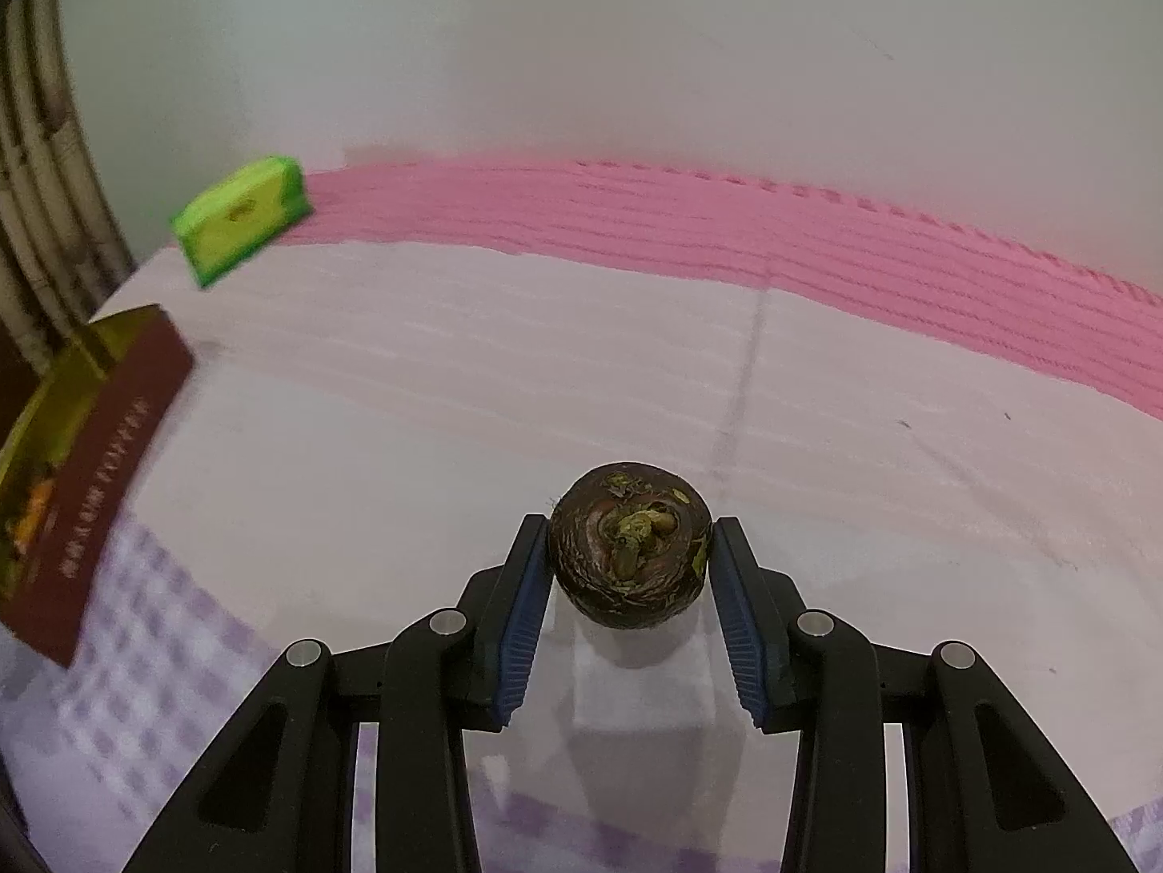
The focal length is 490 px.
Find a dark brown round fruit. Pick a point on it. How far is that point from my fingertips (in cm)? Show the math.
Where the fingertips would meet: pixel (632, 537), depth: about 12.9 cm
Dark brown round fruit: pixel (628, 529), depth: about 10.6 cm
Ahead = object depth - fingertip depth = 10.6 - 12.9 = -2.3 cm
Right of the fingertips: about -0.1 cm
Down from the fingertips: about -0.9 cm
Distance = sqrt(ahead^2 + right^2 + down^2) = sqrt((-2.3)^2 + (-0.1)^2 + (-0.9)^2) = 2.5 cm
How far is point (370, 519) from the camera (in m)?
0.172
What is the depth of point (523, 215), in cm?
32.5
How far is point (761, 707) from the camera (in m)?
0.065
